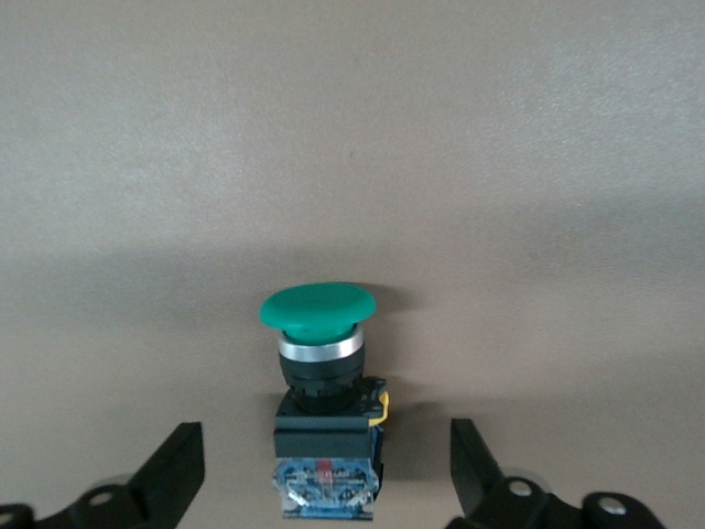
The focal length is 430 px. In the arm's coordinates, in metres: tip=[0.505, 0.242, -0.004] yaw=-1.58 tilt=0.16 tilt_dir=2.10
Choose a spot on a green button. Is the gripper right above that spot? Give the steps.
Green button: pixel (321, 386)
Going straight down, the gripper lands at: (329, 430)
Gap right in the image ≈ 0.002 m
Gap up in the image ≈ 0.027 m
Image right, in the arm's axes = (cos(yaw), sin(yaw)) = (cos(-1.58), sin(-1.58)) = (-0.009, -1.000)
Image up, in the arm's axes = (-sin(yaw), cos(yaw)) = (1.000, -0.009)
Move = gap right · image right + gap up · image up = 0.002 · (-0.009, -1.000) + 0.027 · (1.000, -0.009) = (0.027, -0.002) m
New position = tip + move = (0.505, 0.242) + (0.027, -0.002) = (0.532, 0.240) m
Distance to move = √(0.027² + (-0.002)²) = 0.027 m
Lined up (within 0.02 m)? 0.027 ≥ 0.02, so no
